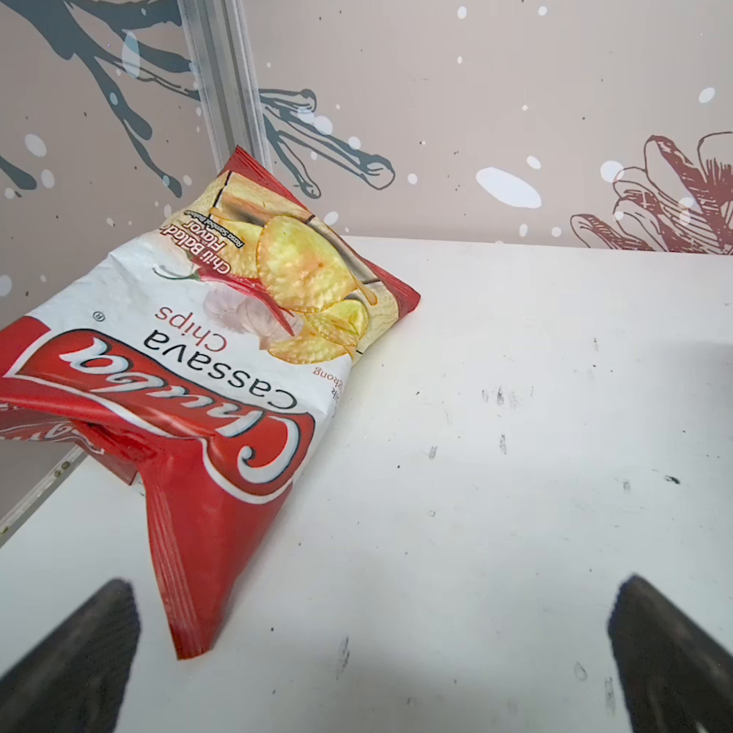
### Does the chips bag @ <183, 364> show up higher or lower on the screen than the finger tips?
higher

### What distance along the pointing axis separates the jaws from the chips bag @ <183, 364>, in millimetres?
152

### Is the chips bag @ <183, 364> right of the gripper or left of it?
left

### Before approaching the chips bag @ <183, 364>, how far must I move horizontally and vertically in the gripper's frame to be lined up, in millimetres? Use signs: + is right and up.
(-93, -41)

